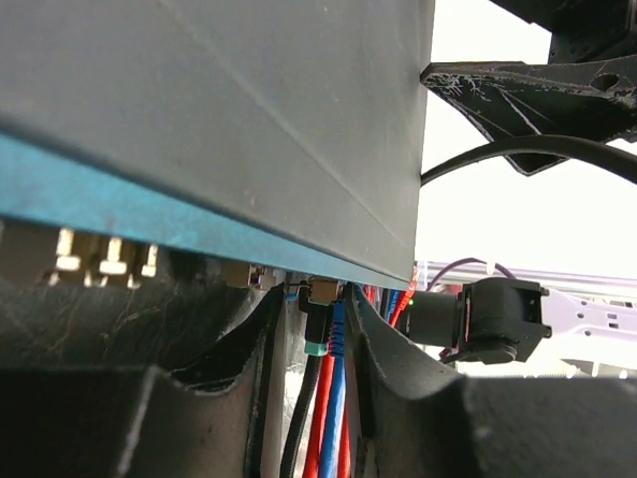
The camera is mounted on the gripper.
**Question:** How far into the scene is the spot at pixel (585, 256), counting from the camera?
**Answer:** 73.4 centimeters

**Question:** Find the depth of the spot at pixel (115, 315).
**Answer:** 9.2 centimeters

**Question:** Which is nearer in depth, the spot at pixel (38, 348) or the spot at pixel (497, 134)?
**Answer:** The spot at pixel (38, 348)

**Question:** what is distance of the spot at pixel (345, 249) to the camera
**Answer:** 10.4 centimeters

**Question:** i need the depth for the spot at pixel (582, 12)
**Answer:** 24.4 centimeters

**Question:** From this vantage point, how far off is the spot at pixel (305, 221)?
**Answer:** 7.7 centimeters

